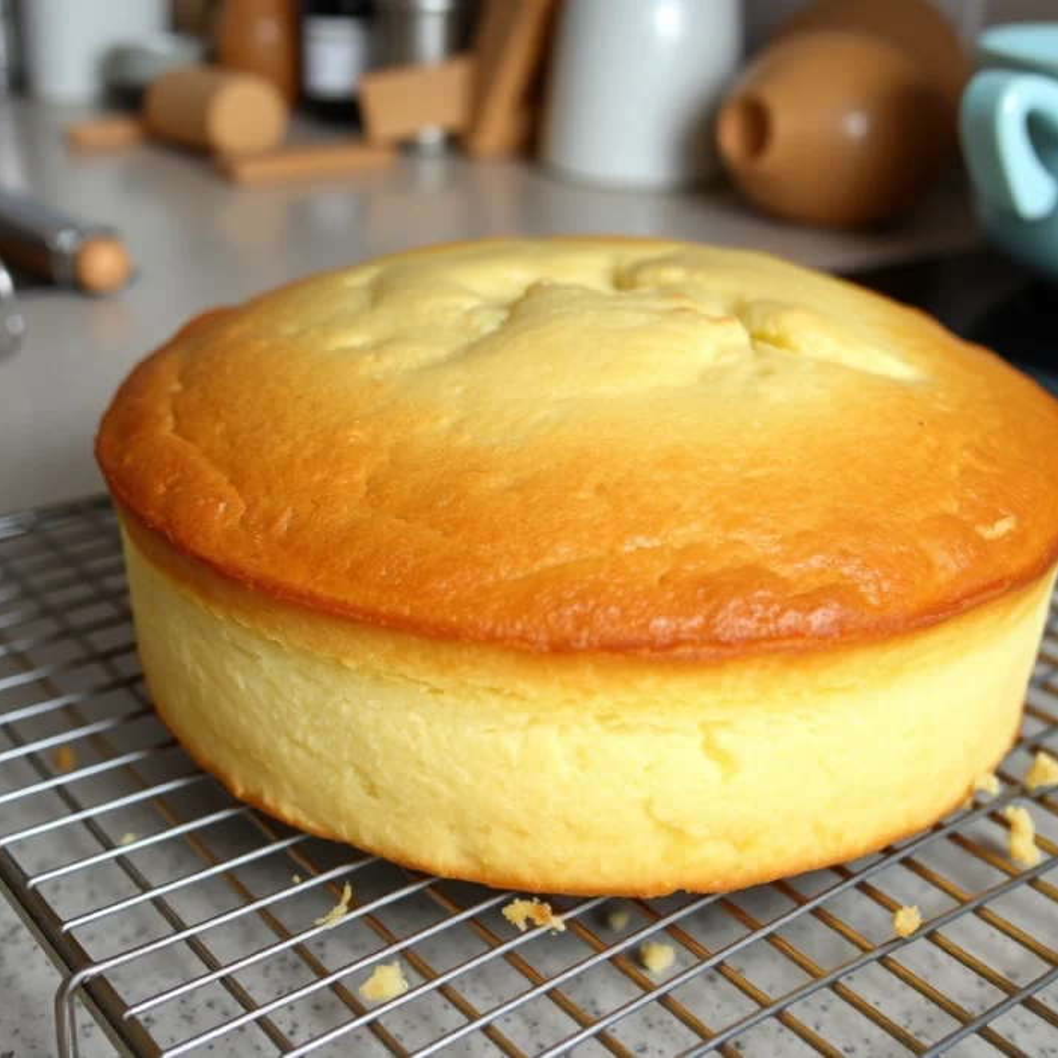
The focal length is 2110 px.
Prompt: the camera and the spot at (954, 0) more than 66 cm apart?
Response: Yes

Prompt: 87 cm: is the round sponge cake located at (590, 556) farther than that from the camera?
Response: No

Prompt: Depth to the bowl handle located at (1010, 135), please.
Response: 66.4 cm

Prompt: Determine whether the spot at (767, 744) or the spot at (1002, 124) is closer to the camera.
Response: The spot at (767, 744)

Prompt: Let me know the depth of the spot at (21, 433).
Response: 66.8 cm

